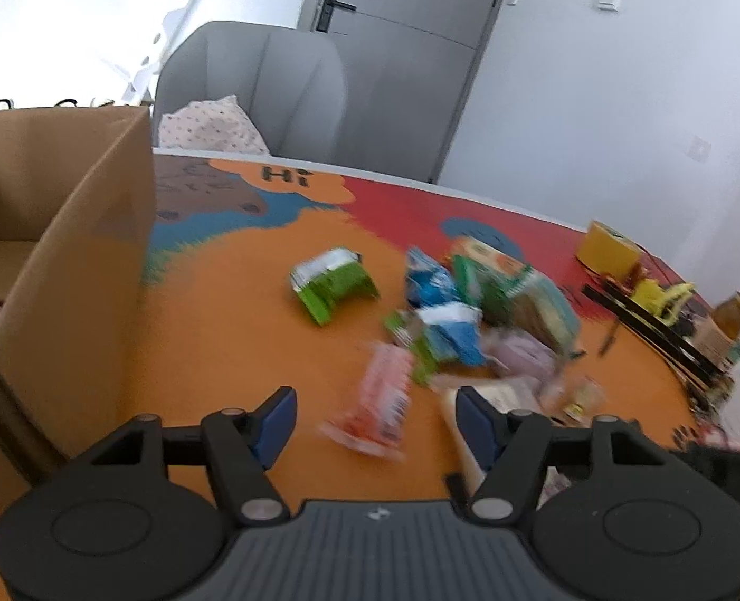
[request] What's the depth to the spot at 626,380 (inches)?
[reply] Approx. 10.8 in.
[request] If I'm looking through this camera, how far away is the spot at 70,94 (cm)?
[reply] Approx. 131.8 cm.
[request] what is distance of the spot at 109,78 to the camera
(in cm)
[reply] Approx. 117.5 cm.
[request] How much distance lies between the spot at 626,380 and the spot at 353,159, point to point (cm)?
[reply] Approx. 183.6 cm.
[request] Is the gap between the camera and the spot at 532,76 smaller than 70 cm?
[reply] No.
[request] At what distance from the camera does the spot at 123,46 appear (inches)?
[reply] Approx. 49.6 in.
